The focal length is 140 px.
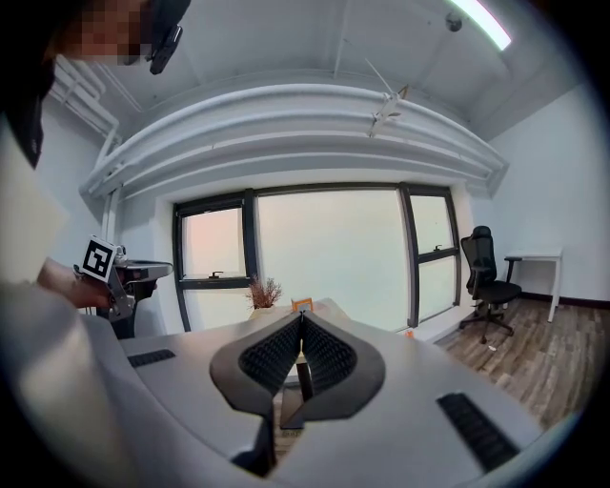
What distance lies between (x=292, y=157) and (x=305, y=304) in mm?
1093

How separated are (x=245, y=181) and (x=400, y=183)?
163.2 centimetres

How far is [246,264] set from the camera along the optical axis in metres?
1.28

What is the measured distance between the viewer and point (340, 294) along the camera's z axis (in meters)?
1.39

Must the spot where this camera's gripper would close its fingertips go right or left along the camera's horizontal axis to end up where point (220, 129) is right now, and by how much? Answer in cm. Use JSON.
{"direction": "left", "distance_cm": 56.1}

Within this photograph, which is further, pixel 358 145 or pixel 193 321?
pixel 193 321

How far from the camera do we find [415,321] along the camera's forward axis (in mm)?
1315

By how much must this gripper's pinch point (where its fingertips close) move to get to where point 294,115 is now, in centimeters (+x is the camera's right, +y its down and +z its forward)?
(-5.6, -89.0, 66.1)

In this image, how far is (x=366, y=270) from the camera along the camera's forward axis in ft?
4.64

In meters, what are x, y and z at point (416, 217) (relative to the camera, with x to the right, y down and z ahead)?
(1.307, -0.295, 1.435)

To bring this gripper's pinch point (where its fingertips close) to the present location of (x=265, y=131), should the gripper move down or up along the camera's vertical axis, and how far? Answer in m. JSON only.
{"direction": "up", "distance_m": 0.832}

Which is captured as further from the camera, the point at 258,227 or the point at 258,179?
the point at 258,227

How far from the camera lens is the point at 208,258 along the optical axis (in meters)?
1.33

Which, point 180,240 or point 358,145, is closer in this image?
point 358,145

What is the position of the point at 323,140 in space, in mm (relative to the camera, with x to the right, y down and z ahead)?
(160, -861, 1060)

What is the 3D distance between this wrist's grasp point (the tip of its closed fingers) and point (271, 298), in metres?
0.79

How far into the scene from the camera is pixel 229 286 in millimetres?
1272

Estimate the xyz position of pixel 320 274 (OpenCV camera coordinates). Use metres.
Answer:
(0.158, 0.316, 1.390)

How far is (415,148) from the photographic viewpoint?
1088mm

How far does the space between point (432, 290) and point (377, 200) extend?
1.34 metres

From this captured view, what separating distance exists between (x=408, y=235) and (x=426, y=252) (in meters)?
0.37

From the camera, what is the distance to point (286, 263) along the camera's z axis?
138.0 centimetres

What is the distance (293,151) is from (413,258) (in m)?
1.62

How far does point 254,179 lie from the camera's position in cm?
114.2

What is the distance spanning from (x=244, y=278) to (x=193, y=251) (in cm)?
66.9
